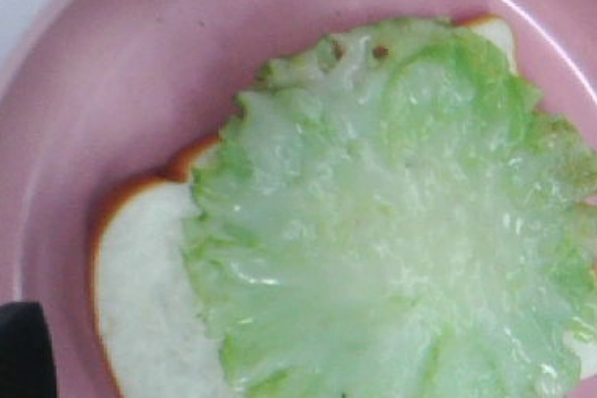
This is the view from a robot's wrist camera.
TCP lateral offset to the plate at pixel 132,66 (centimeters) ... left by 6
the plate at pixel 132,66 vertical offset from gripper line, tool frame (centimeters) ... up by 2
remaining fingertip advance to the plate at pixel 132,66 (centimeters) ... 9
